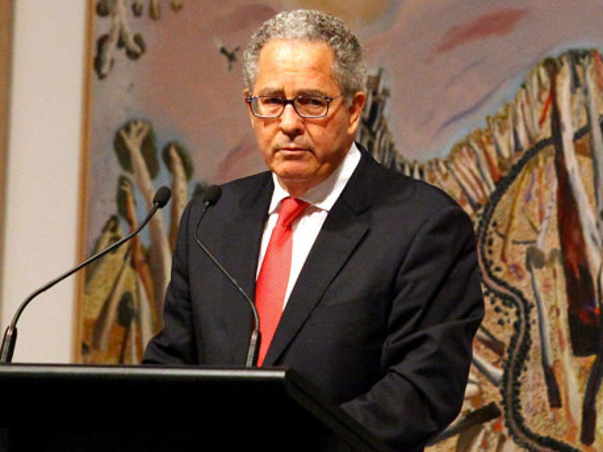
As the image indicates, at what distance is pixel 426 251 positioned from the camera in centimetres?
569

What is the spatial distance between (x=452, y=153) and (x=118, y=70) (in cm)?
165

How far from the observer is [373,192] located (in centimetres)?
606

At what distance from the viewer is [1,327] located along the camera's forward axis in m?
9.57

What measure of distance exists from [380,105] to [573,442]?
4.81 ft

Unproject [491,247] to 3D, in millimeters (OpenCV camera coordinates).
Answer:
(644, 73, 8224)

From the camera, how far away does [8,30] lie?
966 cm

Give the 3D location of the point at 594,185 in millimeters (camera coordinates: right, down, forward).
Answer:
(955, -131, 7937)

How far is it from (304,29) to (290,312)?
0.72 meters

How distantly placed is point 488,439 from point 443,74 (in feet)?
4.28

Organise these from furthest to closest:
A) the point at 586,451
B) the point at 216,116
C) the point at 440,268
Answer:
1. the point at 216,116
2. the point at 586,451
3. the point at 440,268

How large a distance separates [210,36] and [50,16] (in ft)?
2.52

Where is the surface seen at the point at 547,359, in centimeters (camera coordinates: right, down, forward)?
(80, 44, 797)

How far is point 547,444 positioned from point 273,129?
245 centimetres

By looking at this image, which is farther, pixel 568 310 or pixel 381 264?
pixel 568 310

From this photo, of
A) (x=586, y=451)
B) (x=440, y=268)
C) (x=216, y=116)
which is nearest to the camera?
(x=440, y=268)

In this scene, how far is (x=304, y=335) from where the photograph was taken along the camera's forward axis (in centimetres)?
565

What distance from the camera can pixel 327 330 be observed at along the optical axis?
5.63m

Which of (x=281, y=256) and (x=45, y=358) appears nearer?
(x=281, y=256)

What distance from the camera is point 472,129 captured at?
8.35 meters

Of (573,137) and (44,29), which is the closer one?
(573,137)

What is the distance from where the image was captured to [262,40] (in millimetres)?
6003

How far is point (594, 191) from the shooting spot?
7.93m
